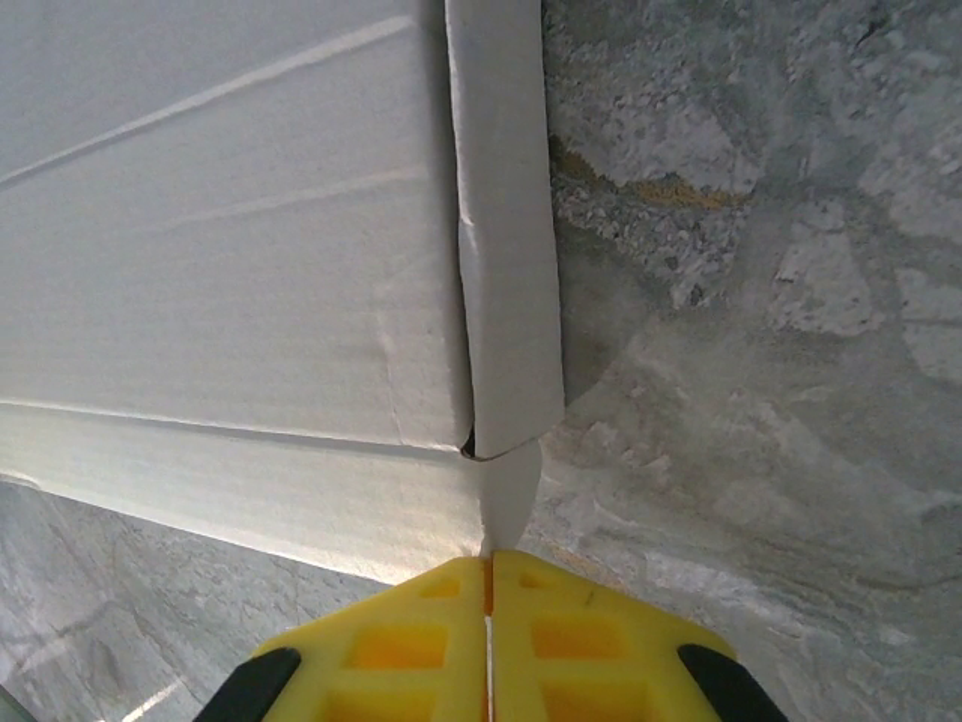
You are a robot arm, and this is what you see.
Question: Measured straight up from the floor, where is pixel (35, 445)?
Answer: 36 millimetres.

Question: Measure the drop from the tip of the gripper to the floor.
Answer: 29 millimetres.

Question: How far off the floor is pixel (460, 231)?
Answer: 31 millimetres.

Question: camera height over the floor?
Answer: 101 millimetres.

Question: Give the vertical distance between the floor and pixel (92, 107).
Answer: 34 millimetres.

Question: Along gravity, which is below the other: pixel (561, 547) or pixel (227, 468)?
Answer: Pixel (561, 547).

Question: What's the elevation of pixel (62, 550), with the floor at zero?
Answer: 0 millimetres.

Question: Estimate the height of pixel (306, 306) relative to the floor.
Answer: 34 millimetres.

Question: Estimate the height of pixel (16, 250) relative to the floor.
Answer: 36 millimetres.

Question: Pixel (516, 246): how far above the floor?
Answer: 20 millimetres.

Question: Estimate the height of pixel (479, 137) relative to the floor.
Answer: 27 millimetres.

